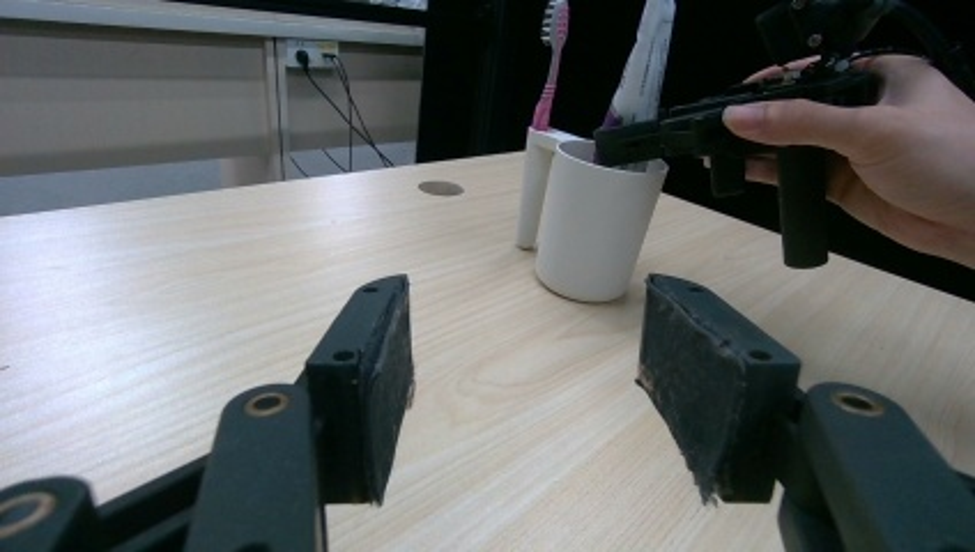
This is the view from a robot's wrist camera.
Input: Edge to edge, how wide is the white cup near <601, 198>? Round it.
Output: 0.07 m
